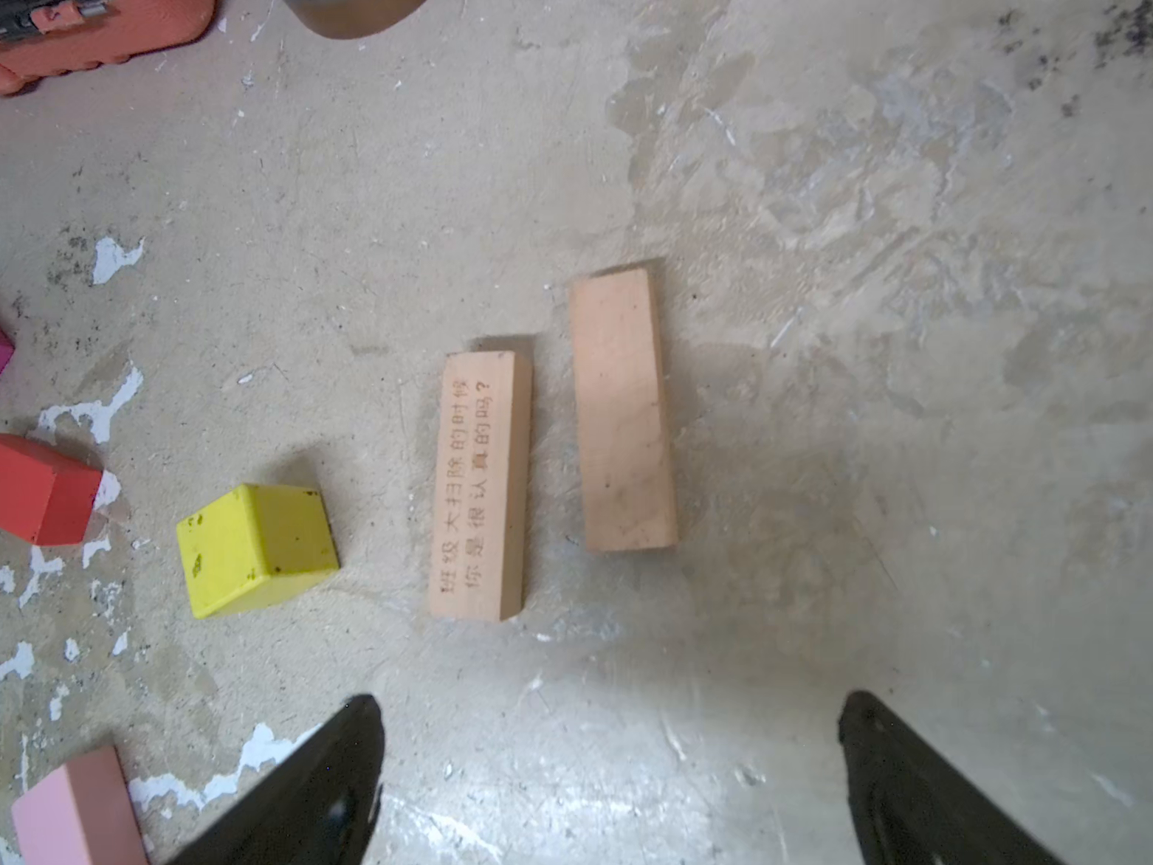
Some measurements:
Prompt: Would the plain wood bar located at 621,407 go between two walls 1 centimeter apart?
Response: No

Prompt: Planning a pinch grasp on the printed wood bar located at 479,484: how wide is it? No need to be exact.
Response: Approximately 3 centimeters

Prompt: Okay, and how long is the plain wood bar located at 621,407? No need to be exact.
Response: Approximately 8 centimeters

Prompt: distance from camera to the yellow cube located at 254,548? No need to be exact.
Response: Approximately 15 centimeters

